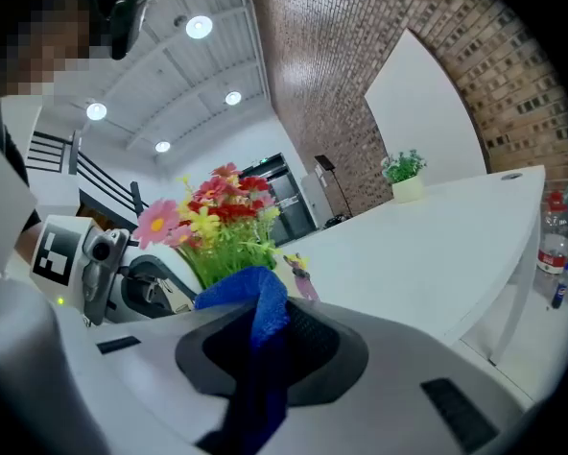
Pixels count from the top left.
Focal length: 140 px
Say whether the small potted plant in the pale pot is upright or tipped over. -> Upright
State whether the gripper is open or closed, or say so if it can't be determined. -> It isn't clear from this view whether the gripper is open or closed.
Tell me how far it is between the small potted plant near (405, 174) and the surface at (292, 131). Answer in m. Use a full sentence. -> The Euclidean distance from the small potted plant near (405, 174) to the surface at (292, 131) measures 4.84m.
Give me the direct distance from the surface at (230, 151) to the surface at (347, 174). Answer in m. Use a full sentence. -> The Euclidean distance from the surface at (230, 151) to the surface at (347, 174) measures 4.41m.
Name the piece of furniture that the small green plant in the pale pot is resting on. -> The white table
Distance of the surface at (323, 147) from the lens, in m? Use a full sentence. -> From the lens, the surface at (323, 147) is about 2.85m away.
